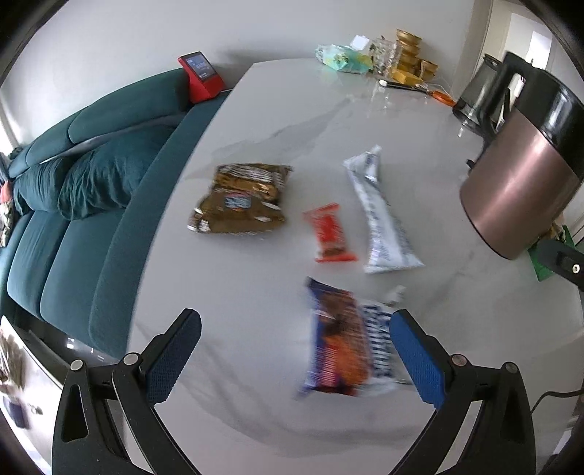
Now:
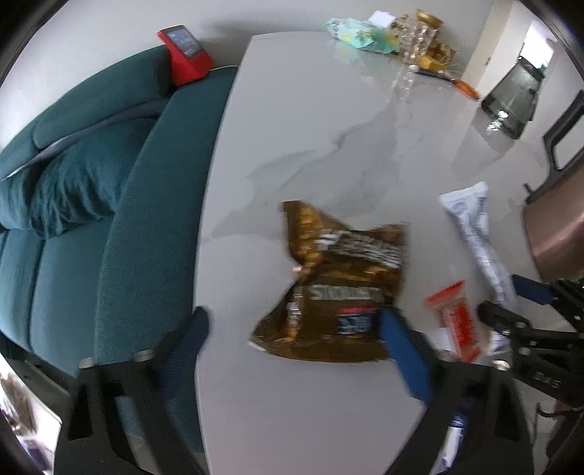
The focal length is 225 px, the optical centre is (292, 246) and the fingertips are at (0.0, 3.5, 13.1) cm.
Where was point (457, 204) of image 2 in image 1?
[351, 162]
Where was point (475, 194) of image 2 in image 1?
[366, 153]
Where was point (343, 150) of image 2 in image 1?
[275, 137]
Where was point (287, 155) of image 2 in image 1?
[238, 142]
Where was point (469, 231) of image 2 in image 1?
[353, 175]
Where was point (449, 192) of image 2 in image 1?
[352, 157]
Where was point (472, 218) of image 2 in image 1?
[356, 168]
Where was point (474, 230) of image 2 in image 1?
[357, 174]
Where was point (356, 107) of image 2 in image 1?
[302, 112]
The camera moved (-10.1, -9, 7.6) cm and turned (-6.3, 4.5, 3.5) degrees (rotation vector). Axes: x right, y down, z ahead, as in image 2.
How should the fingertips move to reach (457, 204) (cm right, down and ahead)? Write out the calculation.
In image 1: (351, 162)
Lens distortion: too large to triangulate
Depth by eye ≈ 15.5 cm
Right of the camera ≈ 14.5 cm
Down from the camera ≈ -3.7 cm
Offset = (right, down, depth) - fingertips = (14.5, -3.7, 15.5) - (0.0, 3.5, 13.1) = (14.5, -7.2, 2.4) cm
Would closing now pinch that exact spot? no
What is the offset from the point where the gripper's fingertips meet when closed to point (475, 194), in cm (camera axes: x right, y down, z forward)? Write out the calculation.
In image 1: (366, 153)
Lens distortion: too large to triangulate
Depth by eye ≈ 14.5 cm
Right of the camera ≈ 16.1 cm
Down from the camera ≈ -4.5 cm
Offset = (right, down, depth) - fingertips = (16.1, -4.5, 14.5) - (0.0, 3.5, 13.1) = (16.1, -8.0, 1.4) cm
Would closing now pinch that exact spot? no
